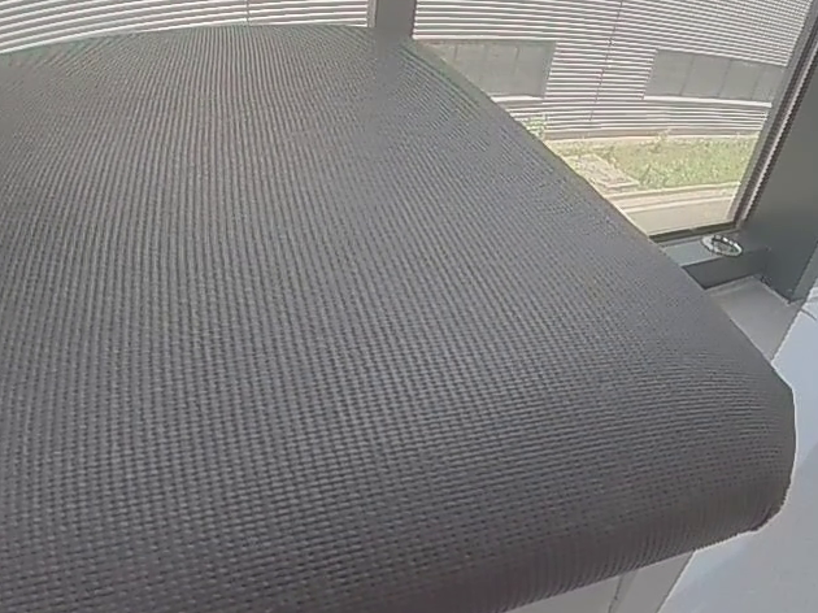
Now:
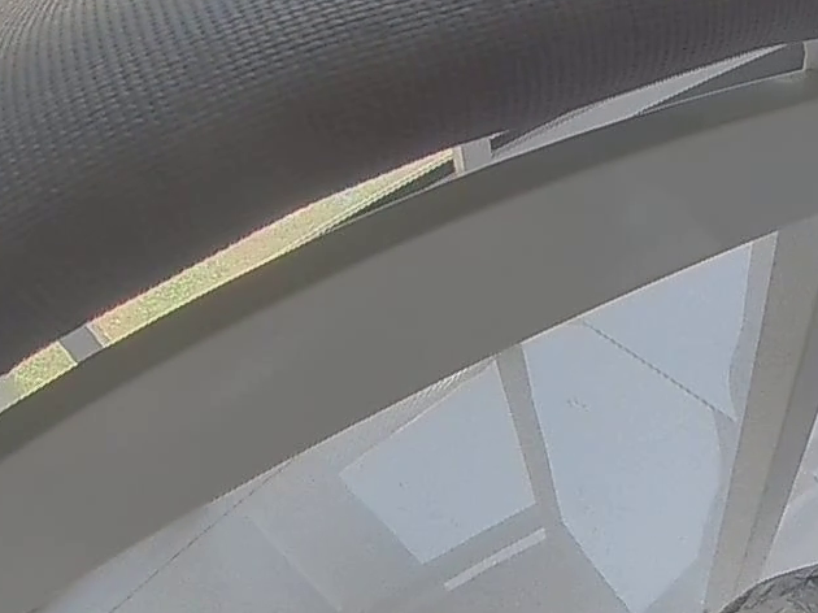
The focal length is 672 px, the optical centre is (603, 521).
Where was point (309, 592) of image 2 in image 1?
out of view
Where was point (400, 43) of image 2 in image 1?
out of view
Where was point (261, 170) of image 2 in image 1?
out of view
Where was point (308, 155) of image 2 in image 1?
out of view
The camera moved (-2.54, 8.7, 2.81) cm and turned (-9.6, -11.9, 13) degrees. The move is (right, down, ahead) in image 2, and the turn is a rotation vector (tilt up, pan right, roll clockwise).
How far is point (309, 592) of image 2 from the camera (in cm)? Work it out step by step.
Match in image 1: out of view, so can't triangulate
Depth ~ 52.1 cm
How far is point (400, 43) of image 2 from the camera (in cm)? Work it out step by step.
Match in image 1: out of view, so can't triangulate
Depth ~ 8.3 cm
